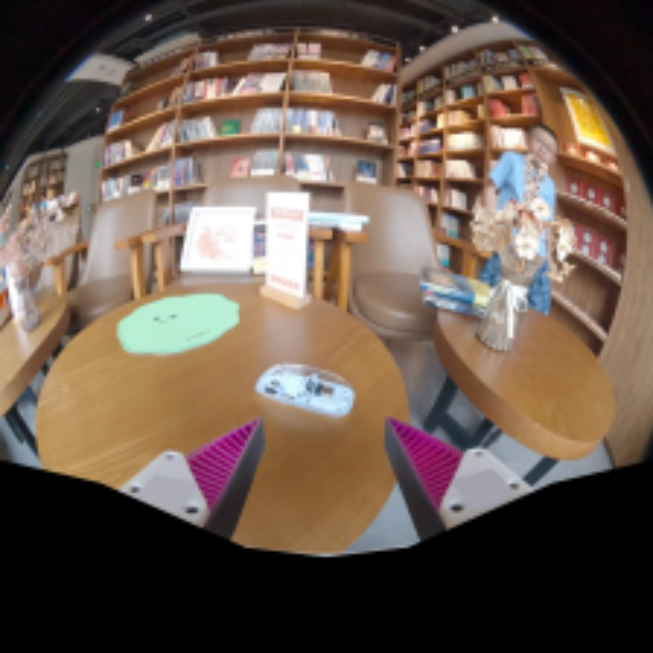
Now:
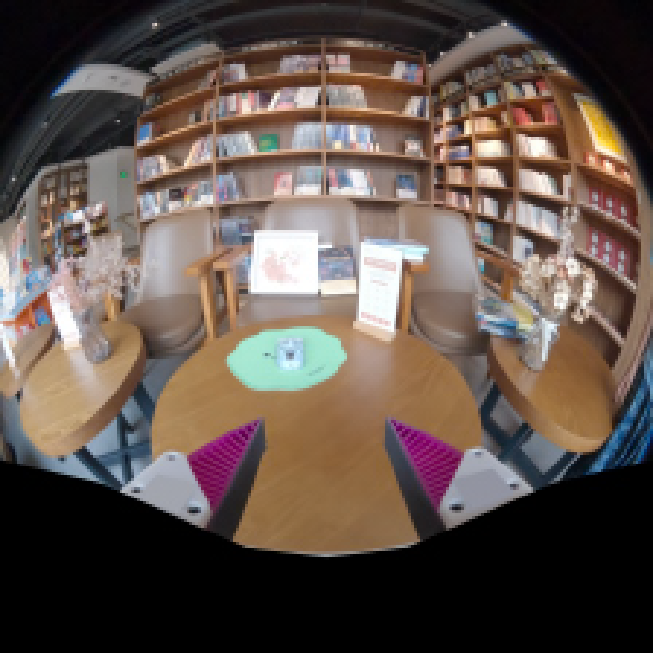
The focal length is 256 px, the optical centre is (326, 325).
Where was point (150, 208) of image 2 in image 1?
[111, 193]
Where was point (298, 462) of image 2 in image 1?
[137, 436]
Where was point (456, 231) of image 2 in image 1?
[411, 211]
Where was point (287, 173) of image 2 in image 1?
[244, 158]
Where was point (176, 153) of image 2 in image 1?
[142, 138]
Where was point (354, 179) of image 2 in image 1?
[310, 164]
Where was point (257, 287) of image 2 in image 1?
[190, 264]
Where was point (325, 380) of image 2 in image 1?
[202, 346]
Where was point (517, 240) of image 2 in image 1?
hidden
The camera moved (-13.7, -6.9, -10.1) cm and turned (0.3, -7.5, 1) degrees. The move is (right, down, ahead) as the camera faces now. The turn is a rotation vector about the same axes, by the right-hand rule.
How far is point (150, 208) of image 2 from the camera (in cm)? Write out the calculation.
Same point in image 1: (111, 193)
Lens distortion: too large to triangulate
Depth by eye ≈ 172.1 cm
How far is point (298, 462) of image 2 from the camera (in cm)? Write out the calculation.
Same point in image 1: (137, 436)
Lens distortion: too large to triangulate
Depth by eye ≈ 32.5 cm
